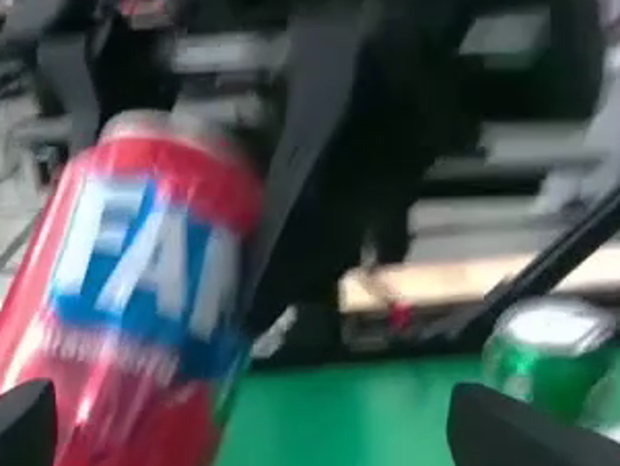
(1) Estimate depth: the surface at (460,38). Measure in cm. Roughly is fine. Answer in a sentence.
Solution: The distance between the lens and the surface at (460,38) is 16 centimetres.
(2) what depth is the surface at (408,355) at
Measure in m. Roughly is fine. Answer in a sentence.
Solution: The surface at (408,355) lies at roughly 0.60 metres from the camera.
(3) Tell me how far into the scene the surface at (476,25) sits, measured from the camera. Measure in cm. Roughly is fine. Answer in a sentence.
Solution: The camera is separated from the surface at (476,25) by 16 centimetres.
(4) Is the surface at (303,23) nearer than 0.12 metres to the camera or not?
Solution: no
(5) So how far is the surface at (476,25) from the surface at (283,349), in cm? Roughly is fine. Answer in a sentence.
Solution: The actual distance between the surface at (476,25) and the surface at (283,349) is close to 46 centimetres.
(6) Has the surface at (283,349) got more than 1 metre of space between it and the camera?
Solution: no
